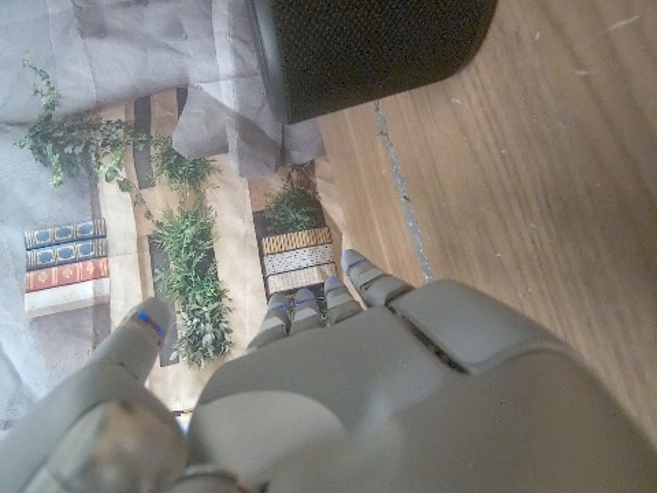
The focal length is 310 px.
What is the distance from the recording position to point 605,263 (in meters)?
0.128

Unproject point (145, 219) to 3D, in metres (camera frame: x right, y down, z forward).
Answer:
(-0.313, -0.042, 0.490)

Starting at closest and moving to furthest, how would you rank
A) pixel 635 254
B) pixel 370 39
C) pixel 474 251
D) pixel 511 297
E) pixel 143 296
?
pixel 635 254 → pixel 370 39 → pixel 511 297 → pixel 474 251 → pixel 143 296

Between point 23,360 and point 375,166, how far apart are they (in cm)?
60.0

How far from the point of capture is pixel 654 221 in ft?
0.359

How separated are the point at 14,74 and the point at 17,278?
1.209ft

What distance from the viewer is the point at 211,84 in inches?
22.40

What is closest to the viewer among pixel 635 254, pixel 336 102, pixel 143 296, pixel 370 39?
pixel 635 254

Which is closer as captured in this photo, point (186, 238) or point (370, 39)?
point (370, 39)

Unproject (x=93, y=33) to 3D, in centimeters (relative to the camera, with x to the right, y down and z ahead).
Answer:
(-44.9, -37.4, 54.1)

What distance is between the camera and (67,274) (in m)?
0.462

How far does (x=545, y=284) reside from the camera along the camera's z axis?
157 mm

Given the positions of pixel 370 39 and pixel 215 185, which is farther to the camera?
pixel 215 185

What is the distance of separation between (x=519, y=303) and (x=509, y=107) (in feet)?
0.302

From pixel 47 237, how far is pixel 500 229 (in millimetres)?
639

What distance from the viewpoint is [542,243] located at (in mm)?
153

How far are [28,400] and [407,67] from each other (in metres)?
0.654

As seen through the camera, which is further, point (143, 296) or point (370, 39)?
point (143, 296)

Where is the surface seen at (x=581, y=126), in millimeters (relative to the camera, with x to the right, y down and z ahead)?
(90, -40, 124)

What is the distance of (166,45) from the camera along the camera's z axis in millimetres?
555

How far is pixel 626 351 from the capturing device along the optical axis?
12.9cm

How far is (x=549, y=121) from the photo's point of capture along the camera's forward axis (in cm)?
13.5

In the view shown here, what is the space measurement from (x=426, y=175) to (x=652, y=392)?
0.507 ft
